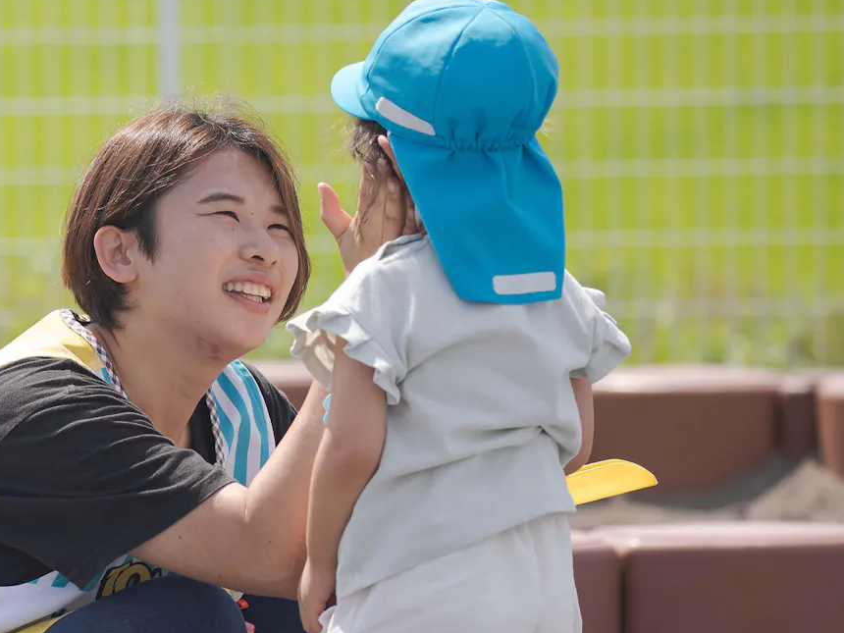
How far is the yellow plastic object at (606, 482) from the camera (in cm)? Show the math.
Edges: (568, 491), (649, 471)
Real span ~ 8.8 cm
Span in the image = sqrt((649 - 568)**2 + (491 - 471)**2) = 83 px
Focal length ~ 5920 px
Distance from the camera = focal length * real span / span in the image = 5920 * 8.8 / 83 = 627.7 cm
